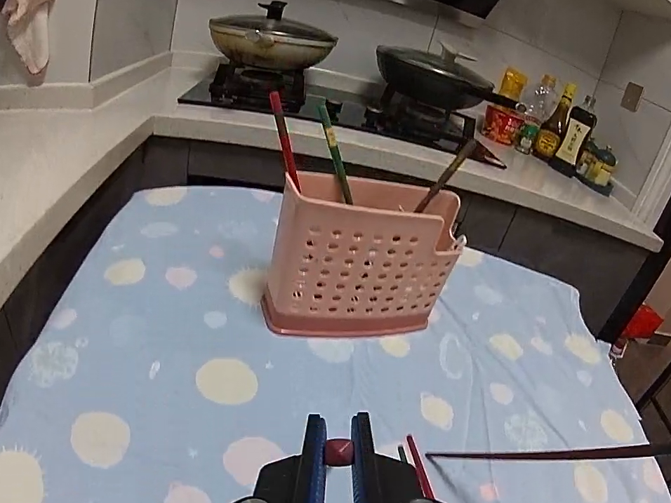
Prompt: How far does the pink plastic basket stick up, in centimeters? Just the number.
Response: 14.1

